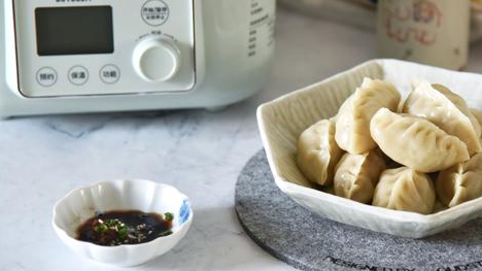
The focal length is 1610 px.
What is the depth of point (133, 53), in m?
1.06
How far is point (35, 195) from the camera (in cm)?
103.5
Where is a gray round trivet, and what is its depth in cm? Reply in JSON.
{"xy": [396, 252], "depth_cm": 96.6}
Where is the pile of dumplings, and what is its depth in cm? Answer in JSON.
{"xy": [402, 149], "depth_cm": 96.4}
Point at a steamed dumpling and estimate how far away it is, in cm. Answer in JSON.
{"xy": [416, 142], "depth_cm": 96.0}
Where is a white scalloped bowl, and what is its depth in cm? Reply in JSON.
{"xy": [478, 93], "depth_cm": 107.0}
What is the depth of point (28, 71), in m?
1.06
